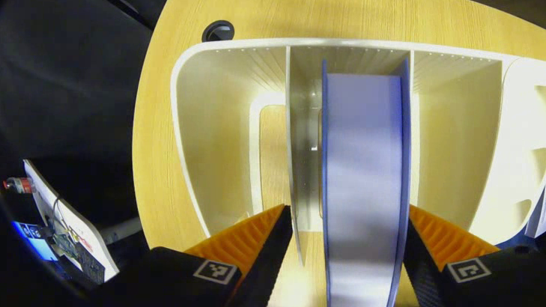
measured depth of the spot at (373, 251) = 102 millimetres
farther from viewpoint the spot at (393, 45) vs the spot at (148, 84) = the spot at (148, 84)
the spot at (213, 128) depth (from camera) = 205 millimetres
